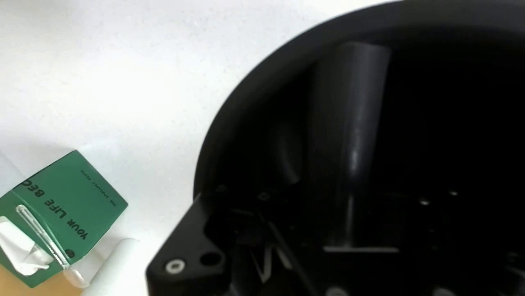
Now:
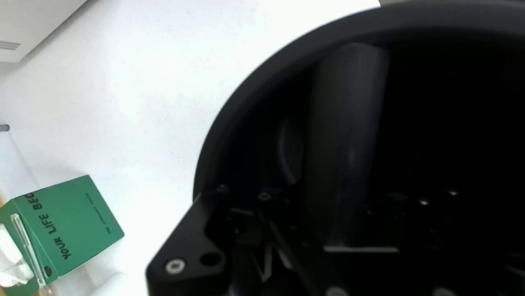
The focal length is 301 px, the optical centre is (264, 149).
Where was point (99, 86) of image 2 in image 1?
[73, 52]
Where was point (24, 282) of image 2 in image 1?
[46, 267]
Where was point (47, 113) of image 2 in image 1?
[8, 86]
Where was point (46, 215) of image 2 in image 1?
[51, 200]
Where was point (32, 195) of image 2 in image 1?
[29, 182]
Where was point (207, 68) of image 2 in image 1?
[206, 30]
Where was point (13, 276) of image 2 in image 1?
[33, 264]
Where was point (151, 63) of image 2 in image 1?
[138, 25]
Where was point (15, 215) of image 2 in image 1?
[21, 206]
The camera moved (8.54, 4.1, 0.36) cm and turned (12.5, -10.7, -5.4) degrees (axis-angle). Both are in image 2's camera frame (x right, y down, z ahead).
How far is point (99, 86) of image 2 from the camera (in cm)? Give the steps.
In image 1: (73, 52)
Lens distortion: small
Without the rotation = (73, 52) rotated by (-12.5, 10.7, 5.4) degrees = (156, 113)
Shift in x = 156 - 99 = 57 px
Pixels from centre = 156 - 264 = -108 px
Depth = (focal length * move right - pixels from centre * move ahead) / shift = (301 * 8.54 - (-108) * 0.36) / 57 = (2570.54 - (-38.88)) / 57 = 2609.42 / 57 = 45.8 cm
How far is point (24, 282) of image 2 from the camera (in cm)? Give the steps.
In image 1: (46, 267)
Lens distortion: small
Without the rotation = (46, 267) rotated by (-12.5, 10.7, 5.4) degrees = (93, 312)
Shift in x = 93 - 24 = 69 px
Pixels from centre = 93 - 264 = -171 px
Depth = (focal length * move right - pixels from centre * move ahead) / shift = (301 * 8.54 - (-171) * 0.36) / 69 = (2570.54 - (-61.56)) / 69 = 2632.1 / 69 = 38.1 cm
